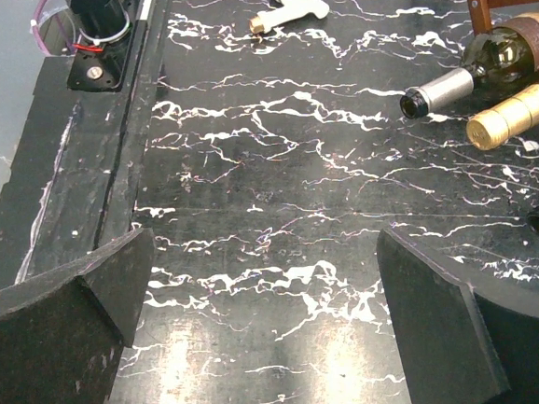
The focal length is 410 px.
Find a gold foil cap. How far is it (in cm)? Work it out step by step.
Pixel: (529, 107)
Opposite edges: (503, 101), (520, 132)
Apparent size = sqrt((520 - 503)**2 + (132 - 101)**2) = 35 px
True size ~ 2.7 cm
Depth = focal length * true size / apparent size = 410 * 2.7 / 35 = 31.6 cm
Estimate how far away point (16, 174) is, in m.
0.461
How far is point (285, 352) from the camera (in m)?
0.375
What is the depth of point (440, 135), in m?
0.473
